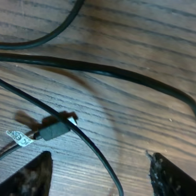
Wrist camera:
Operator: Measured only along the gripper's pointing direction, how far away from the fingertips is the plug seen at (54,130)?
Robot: Still 37 mm.
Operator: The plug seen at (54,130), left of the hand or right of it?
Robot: The plug seen at (54,130)? left.
